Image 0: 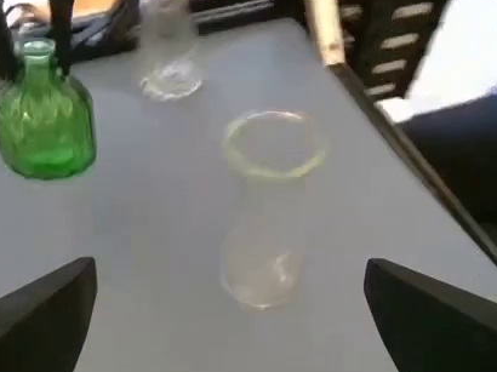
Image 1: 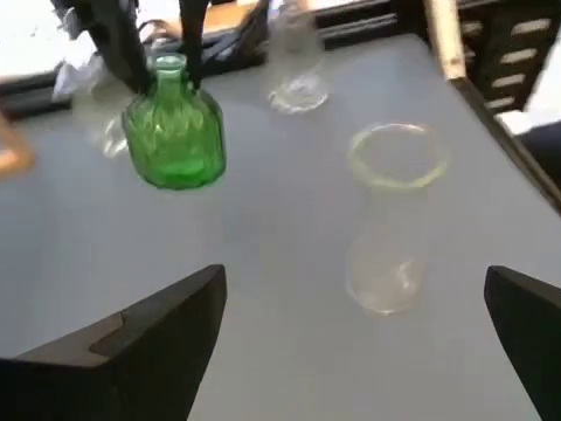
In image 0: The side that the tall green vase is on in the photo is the left.
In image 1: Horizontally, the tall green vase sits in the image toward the left.
